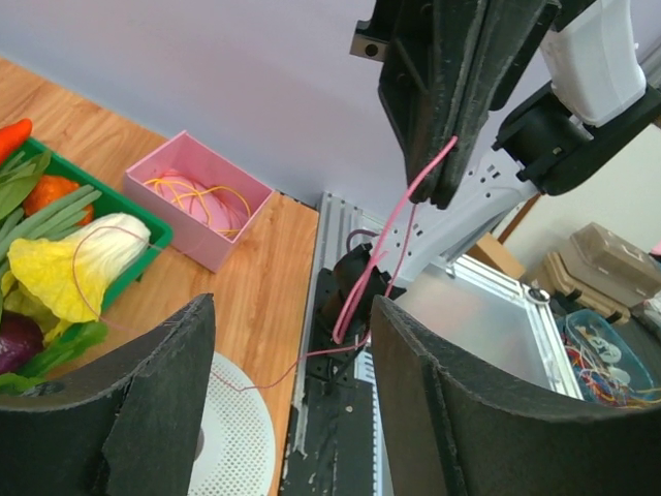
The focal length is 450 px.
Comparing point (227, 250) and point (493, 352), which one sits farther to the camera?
point (493, 352)

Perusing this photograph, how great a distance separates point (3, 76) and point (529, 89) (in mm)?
810

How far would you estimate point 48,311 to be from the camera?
1.331ft

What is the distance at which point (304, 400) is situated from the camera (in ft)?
1.86

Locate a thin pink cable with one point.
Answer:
[375, 256]

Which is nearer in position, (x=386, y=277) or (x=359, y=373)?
(x=386, y=277)

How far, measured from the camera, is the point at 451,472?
74 mm

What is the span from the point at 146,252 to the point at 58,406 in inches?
19.23

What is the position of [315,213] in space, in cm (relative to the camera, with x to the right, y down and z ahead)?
(-3.0, -6.5, 83.9)

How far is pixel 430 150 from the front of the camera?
0.511ft

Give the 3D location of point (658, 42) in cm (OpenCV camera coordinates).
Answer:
(46.7, -29.3, 67.3)

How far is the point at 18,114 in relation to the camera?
62.1 cm

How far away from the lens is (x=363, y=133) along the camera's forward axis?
80.7 cm

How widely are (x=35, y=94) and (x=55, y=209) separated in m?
0.33

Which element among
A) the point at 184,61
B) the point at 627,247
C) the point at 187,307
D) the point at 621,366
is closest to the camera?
the point at 187,307

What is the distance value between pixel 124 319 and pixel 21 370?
152 mm

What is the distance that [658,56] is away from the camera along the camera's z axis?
26.48 inches

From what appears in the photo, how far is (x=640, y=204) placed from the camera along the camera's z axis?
2.28m
